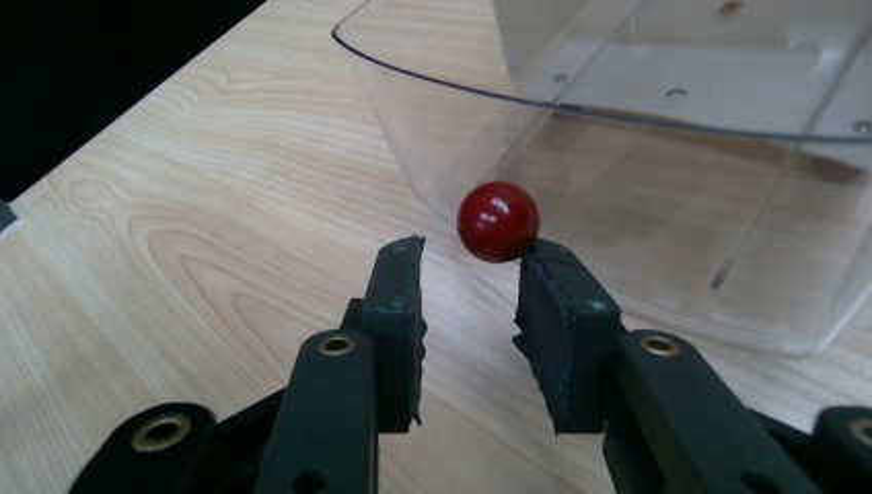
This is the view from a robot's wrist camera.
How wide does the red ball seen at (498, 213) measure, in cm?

That'd be about 1.6 centimeters.

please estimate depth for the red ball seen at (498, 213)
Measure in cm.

The camera is 8.8 centimeters from the red ball seen at (498, 213).

